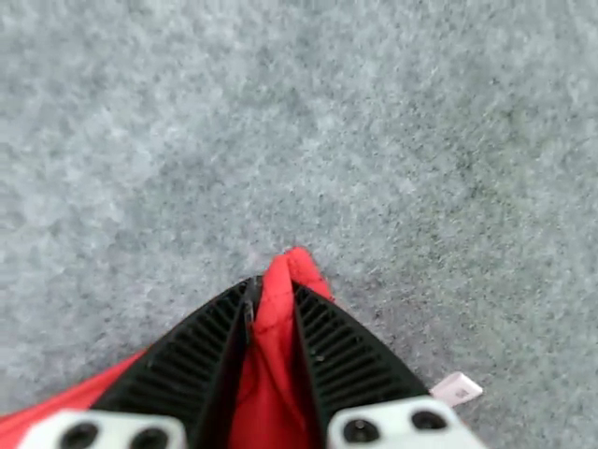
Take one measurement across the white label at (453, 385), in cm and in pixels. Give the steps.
True size ~ 1.0 cm
Edges: (448, 375), (462, 402)
Apparent size = sqrt((462 - 448)**2 + (402 - 375)**2) = 30 px
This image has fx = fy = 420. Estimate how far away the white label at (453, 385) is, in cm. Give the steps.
Depth = focal length * true size / apparent size = 420 * 1.0 / 30 = 14.0 cm
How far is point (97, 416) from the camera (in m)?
0.075
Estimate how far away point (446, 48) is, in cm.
13.2
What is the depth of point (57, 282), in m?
0.124
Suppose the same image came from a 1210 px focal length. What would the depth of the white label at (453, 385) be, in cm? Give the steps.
Depth = focal length * true size / apparent size = 1210 * 1.0 / 30 = 40.3 cm
